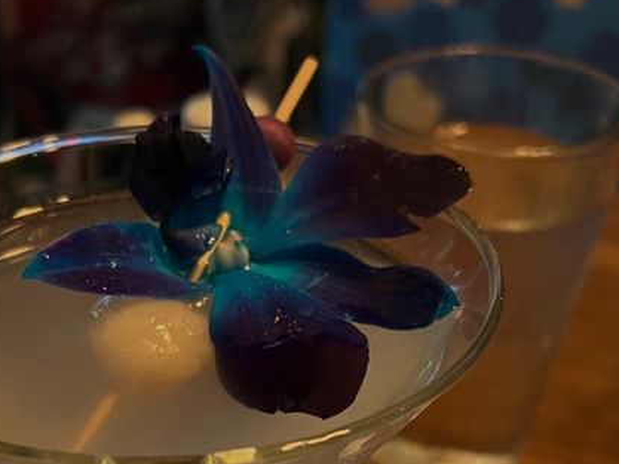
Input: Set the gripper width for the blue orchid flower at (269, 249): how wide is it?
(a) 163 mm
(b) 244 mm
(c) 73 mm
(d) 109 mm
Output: c
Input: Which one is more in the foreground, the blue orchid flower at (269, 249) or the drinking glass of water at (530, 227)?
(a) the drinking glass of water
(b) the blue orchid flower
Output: b
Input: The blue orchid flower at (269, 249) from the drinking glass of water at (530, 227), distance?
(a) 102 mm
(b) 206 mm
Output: a
